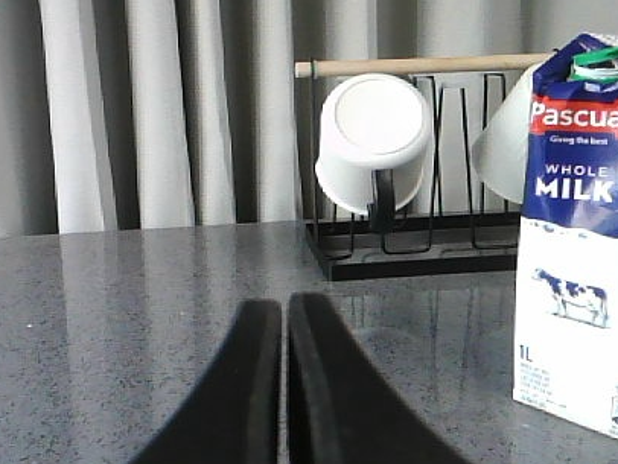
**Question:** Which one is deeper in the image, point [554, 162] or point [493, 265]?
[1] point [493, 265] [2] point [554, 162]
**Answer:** 1

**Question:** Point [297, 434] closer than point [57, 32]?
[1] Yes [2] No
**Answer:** 1

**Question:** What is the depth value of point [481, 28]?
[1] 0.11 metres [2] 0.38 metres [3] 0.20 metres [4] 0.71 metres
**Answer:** 4

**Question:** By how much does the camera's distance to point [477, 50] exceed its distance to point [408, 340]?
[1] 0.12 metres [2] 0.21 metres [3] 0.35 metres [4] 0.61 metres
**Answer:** 2

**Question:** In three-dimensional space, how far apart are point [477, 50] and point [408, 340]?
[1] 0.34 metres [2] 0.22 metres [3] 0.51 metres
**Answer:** 1

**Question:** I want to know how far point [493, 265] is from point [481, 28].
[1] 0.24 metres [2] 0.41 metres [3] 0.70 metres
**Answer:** 1

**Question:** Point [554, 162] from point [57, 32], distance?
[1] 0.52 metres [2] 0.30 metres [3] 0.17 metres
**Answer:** 1

